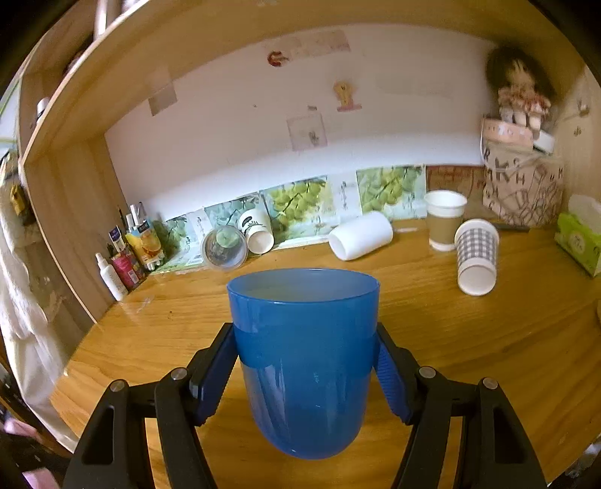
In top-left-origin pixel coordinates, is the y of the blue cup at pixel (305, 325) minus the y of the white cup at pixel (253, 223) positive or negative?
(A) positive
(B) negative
(A)
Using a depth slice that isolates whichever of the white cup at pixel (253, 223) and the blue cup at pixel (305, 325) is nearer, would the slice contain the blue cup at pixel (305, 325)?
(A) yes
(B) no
(A)
